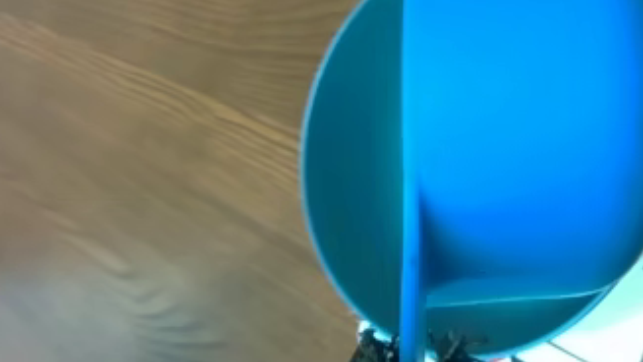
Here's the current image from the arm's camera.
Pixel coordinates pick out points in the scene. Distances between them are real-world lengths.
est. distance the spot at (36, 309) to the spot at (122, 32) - 11.2 inches
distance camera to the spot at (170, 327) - 20.9 inches
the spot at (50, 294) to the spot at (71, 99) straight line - 7.6 inches
